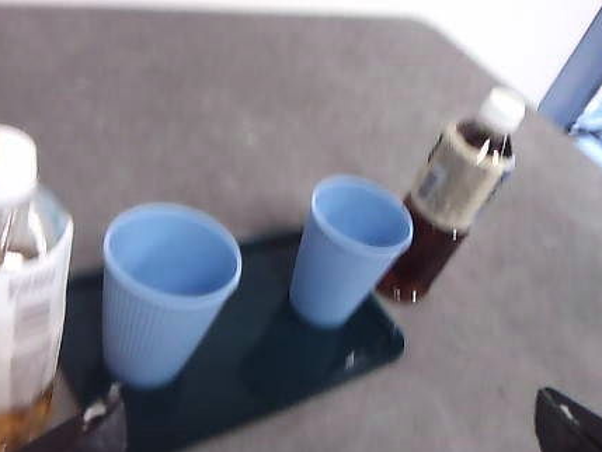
What's the distance from my viewpoint to pixel 91,28, in centimeters? Reply in plain English.
Its depth is about 77.1 cm.
What's the camera's distance to pixel 247,20, in centimeters? Reply in plain English.
It's 93.2 cm away.
Could you tell me how far apart pixel 110,38 and pixel 247,20 really are, in centimeters? Reply in plain English.
Just about 23.1 cm.
